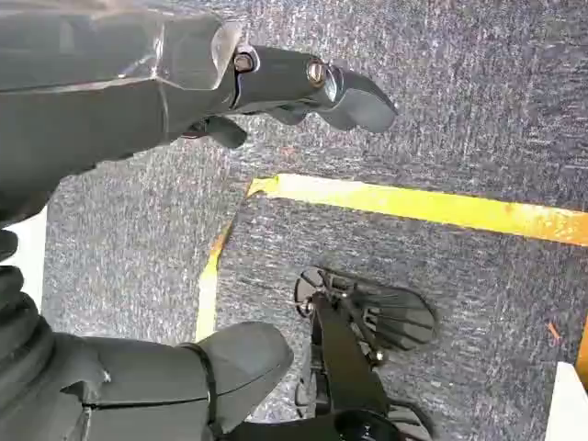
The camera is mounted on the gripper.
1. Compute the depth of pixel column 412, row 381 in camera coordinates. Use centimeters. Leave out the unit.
57.9
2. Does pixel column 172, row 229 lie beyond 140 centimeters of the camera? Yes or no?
no
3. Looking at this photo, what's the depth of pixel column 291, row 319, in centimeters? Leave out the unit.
66.8
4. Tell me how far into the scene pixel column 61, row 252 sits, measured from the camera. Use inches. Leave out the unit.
37.1
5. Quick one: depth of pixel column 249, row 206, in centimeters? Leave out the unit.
69.3
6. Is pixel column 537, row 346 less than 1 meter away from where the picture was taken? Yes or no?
yes
